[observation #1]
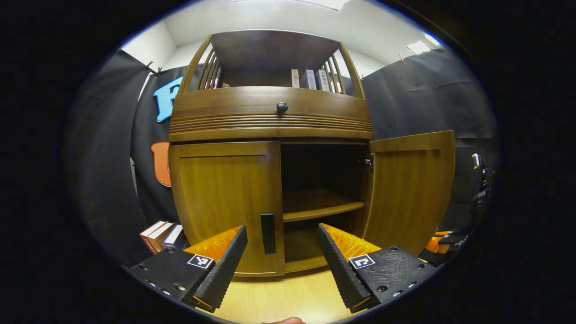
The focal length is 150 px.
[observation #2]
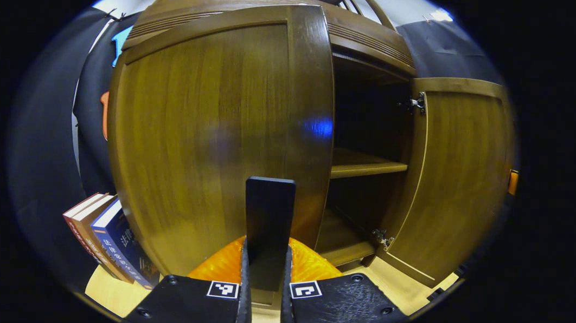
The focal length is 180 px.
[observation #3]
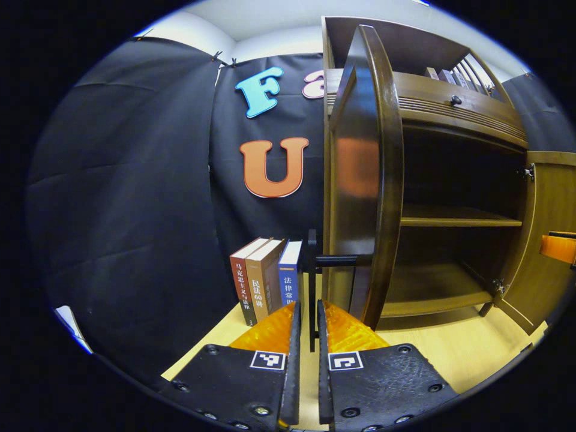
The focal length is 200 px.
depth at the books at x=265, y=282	41 centimeters
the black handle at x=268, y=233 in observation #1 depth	31 centimeters
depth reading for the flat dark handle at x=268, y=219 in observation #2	11 centimeters
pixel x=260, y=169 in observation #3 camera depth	80 centimeters
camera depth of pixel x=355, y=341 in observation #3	8 centimeters
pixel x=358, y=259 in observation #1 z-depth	7 centimeters
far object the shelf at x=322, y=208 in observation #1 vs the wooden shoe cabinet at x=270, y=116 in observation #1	The shelf
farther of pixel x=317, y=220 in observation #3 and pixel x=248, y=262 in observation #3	Pixel x=317, y=220 in observation #3
